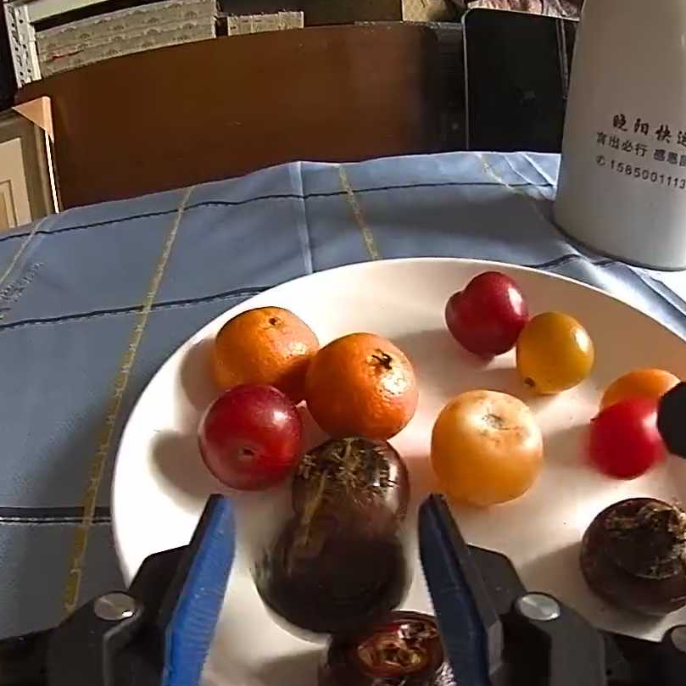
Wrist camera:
Counting objects from the left edge of the photo, would the red fruit located at [249, 436] be counted before the small orange located at [363, 382]?
Answer:
Yes.
Reading the image from right to left, which do you come to first, the small orange located at [363, 382] or the white thermos jug located at [645, 122]?
Answer:
The white thermos jug.
Would lifting the white thermos jug located at [645, 122] straight up in the picture leave it on the right side of the image?
Answer:
Yes.
